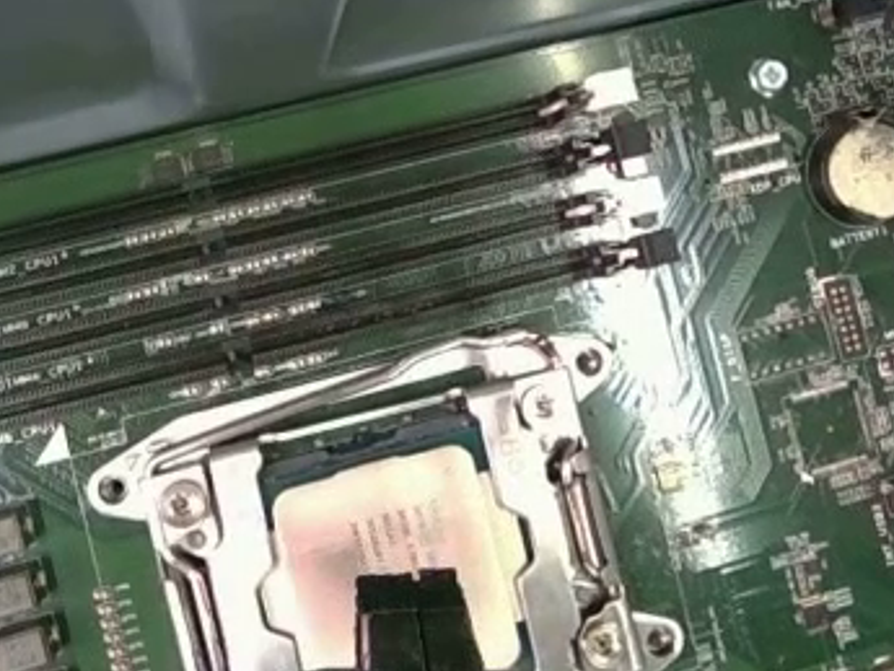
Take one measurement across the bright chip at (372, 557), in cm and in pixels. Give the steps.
Real span ≈ 4.5 cm
Endpoints: (278, 559), (521, 556)
Apparent span = √((521 - 278)² + (559 - 556)²) = 243 px
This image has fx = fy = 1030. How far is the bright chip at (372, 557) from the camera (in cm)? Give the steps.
Distance from the camera = focal length × real span / apparent span = 1030 × 4.5 / 243 = 19.1 cm
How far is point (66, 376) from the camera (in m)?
0.19
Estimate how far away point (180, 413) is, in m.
0.19
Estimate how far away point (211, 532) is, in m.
0.19
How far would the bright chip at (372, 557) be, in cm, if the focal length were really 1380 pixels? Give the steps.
Distance from the camera = focal length × real span / apparent span = 1380 × 4.5 / 243 = 25.6 cm
